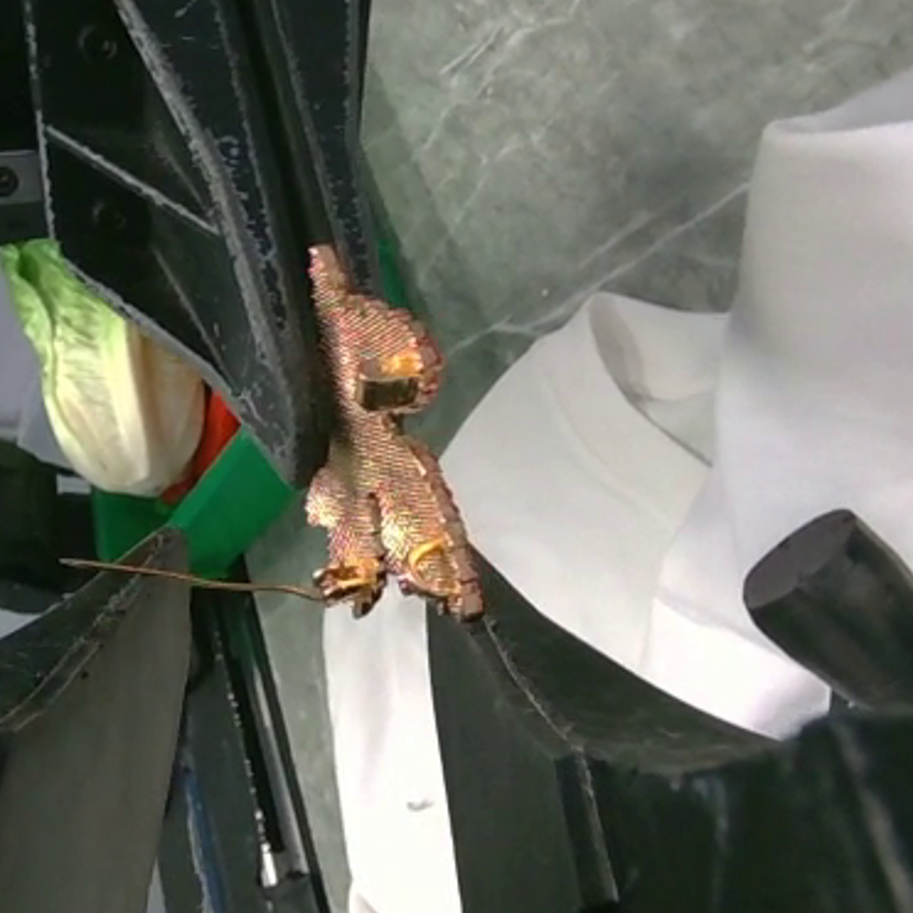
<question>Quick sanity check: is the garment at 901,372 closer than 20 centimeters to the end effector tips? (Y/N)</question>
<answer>Y</answer>
